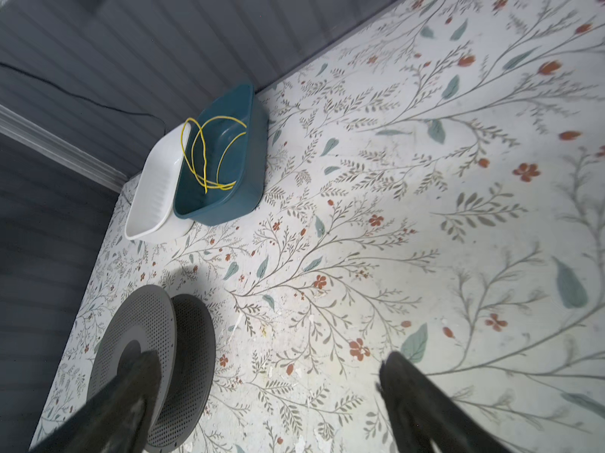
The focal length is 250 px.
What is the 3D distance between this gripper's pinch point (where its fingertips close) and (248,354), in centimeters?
24.5

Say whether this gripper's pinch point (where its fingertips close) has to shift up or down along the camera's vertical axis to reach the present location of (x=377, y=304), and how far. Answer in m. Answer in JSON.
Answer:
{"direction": "down", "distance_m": 0.023}

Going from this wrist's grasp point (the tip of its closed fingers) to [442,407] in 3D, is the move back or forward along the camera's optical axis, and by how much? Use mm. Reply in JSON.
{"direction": "back", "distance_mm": 23}

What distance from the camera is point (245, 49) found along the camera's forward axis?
0.489m

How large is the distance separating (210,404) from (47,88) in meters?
0.740

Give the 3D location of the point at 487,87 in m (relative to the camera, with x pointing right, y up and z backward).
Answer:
(0.190, 0.137, -0.290)

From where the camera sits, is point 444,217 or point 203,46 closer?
point 444,217

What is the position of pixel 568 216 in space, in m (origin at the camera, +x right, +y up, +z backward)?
(0.200, 0.007, -0.221)

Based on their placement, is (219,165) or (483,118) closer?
(483,118)

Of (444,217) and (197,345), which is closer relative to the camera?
(444,217)

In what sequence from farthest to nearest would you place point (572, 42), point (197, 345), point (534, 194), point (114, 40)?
point (114, 40) > point (197, 345) > point (572, 42) > point (534, 194)

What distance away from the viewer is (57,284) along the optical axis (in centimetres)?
61.5

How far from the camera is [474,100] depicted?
0.291 meters

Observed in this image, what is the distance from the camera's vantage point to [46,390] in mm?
560

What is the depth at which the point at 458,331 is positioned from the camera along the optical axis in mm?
225

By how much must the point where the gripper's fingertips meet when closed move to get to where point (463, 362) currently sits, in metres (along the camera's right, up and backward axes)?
(0.136, -0.050, -0.122)

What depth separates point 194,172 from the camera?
0.462 meters

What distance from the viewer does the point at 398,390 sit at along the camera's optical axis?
0.088 m

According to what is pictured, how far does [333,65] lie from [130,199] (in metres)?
0.642

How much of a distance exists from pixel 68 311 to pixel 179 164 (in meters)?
0.506

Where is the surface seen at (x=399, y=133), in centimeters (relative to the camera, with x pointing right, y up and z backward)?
(11.4, 10.6, -32.1)

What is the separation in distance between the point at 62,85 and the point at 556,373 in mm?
892

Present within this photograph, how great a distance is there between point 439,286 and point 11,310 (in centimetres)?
87.7

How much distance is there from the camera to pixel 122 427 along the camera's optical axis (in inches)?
2.75

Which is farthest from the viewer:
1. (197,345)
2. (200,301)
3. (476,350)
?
(200,301)

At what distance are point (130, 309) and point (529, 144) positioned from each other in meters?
0.511

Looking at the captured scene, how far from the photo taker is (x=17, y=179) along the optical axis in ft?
1.898
